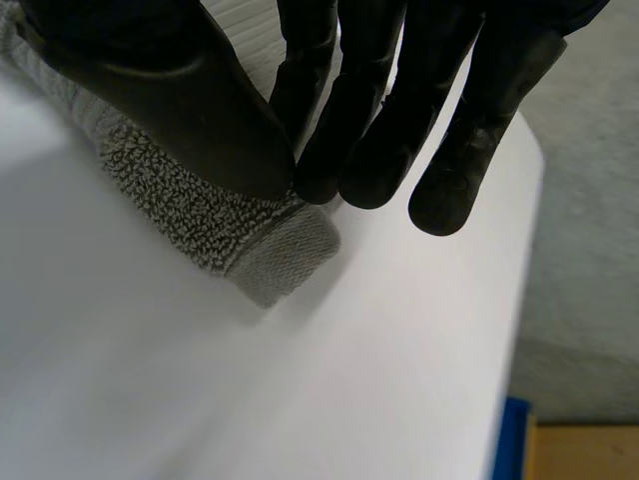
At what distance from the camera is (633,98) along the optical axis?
1.627 ft

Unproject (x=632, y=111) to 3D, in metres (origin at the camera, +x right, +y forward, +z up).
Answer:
(0.408, 0.503, 0.161)

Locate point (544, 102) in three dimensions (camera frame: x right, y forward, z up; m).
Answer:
(0.319, 0.544, 0.187)

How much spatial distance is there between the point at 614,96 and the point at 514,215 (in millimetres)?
238

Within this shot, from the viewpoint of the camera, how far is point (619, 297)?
0.633 metres

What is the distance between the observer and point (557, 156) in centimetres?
57.1

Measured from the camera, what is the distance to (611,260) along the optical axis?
0.609 meters

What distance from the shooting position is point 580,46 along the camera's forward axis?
1.621 feet

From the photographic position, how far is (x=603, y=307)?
0.657 meters

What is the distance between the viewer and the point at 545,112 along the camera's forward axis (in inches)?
21.63

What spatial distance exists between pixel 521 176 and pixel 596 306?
13.74 inches

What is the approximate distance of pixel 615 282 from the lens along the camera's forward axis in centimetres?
62.3

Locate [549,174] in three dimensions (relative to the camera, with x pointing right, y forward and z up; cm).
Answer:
(35.1, 58.7, 9.3)

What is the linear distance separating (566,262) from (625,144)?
20.7 cm

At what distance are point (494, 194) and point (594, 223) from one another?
29.6 cm

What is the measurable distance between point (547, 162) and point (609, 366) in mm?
418

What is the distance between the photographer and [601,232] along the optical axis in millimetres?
595
